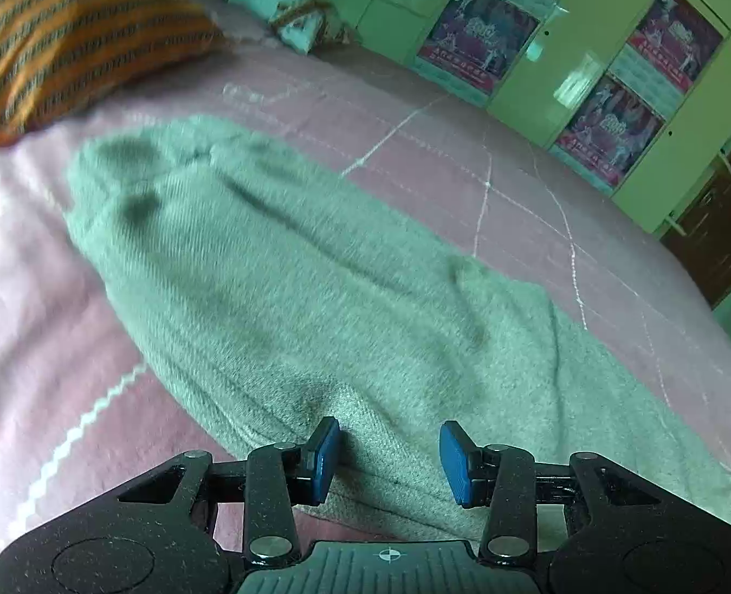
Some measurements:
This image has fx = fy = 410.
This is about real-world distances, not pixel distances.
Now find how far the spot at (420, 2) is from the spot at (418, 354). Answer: 1.87 meters
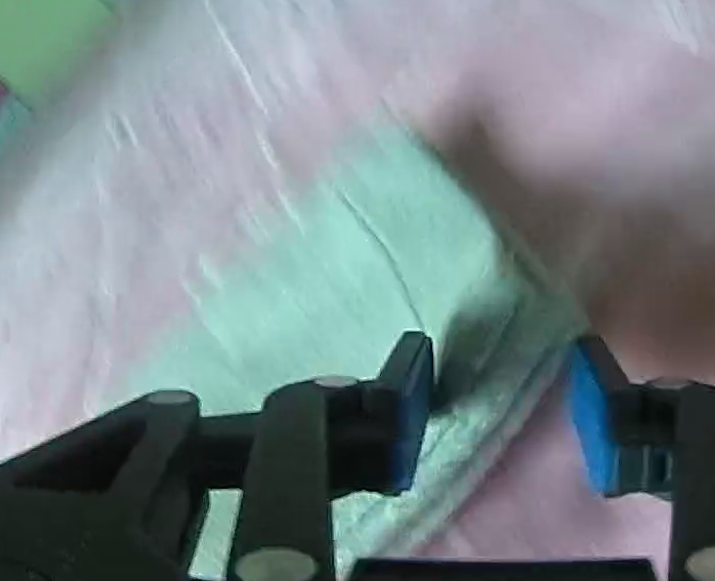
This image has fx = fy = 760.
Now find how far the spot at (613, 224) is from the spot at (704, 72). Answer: 0.06 meters
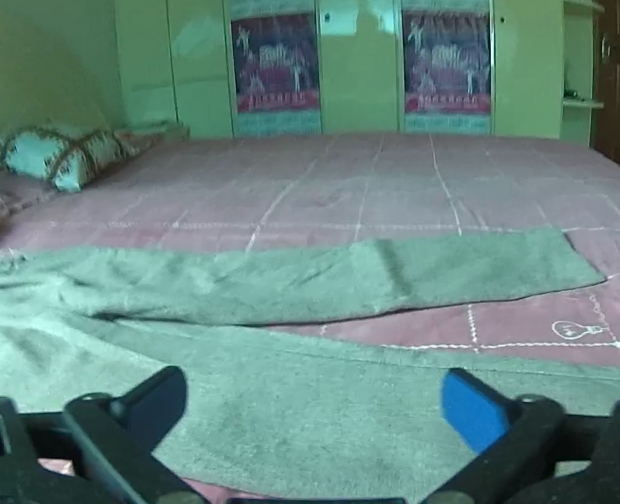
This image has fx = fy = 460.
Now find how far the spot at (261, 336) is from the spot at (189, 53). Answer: 1.91 meters
